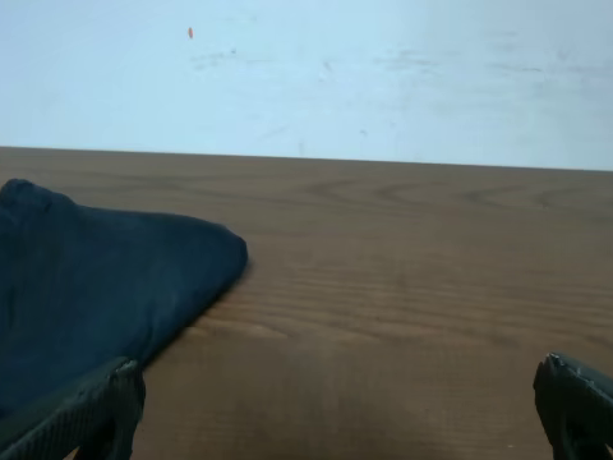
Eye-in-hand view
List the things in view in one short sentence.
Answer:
A dark blue cloth, a brown wood-grain surface, a scuffed pale wall or panel and two dark gripper fingers are in view.
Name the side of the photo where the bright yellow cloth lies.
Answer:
The cloth is dark blue, not yellow; it's on the left.
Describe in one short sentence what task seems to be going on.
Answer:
The gripper seems to be approaching a piece of fabric, perhaps to pick it up or fold it.
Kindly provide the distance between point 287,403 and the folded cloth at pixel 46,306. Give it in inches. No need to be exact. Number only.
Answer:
7
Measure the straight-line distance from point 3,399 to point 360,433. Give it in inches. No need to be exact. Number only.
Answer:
8
